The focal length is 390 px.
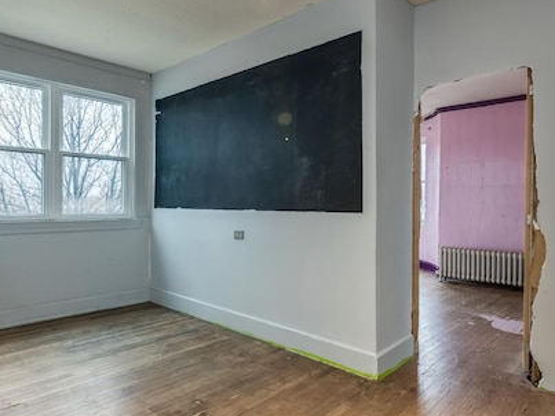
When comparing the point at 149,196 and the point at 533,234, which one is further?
the point at 149,196

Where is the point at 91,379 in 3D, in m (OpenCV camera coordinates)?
(-1.29, 1.20, 2.81)

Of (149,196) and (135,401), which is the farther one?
(149,196)

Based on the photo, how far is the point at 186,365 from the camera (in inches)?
119

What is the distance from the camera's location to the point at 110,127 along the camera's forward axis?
4.72 m

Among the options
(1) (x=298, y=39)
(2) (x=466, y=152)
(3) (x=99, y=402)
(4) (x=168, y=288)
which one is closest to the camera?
(3) (x=99, y=402)

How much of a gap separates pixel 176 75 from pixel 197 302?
101 inches

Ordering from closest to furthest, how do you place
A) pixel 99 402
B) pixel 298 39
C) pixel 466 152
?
pixel 99 402, pixel 298 39, pixel 466 152

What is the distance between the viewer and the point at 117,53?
4216 mm

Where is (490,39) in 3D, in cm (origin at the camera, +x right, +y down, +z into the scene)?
(151, -119, 268)

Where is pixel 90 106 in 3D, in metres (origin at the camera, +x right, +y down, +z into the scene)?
(-2.11, -1.14, 4.54)

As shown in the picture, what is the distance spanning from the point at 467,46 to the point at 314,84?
115cm

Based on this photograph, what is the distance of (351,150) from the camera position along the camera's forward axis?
9.27 feet

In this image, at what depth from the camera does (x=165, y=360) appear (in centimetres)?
313

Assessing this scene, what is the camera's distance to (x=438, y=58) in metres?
2.95

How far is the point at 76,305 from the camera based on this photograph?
4.40 m

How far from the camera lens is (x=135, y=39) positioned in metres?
3.83

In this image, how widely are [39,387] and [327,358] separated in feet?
6.54

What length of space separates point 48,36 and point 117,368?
3.12 metres

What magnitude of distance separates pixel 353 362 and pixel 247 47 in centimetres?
288

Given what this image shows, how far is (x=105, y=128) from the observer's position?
15.3 ft

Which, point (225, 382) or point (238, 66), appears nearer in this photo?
point (225, 382)

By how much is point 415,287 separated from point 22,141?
4009 millimetres
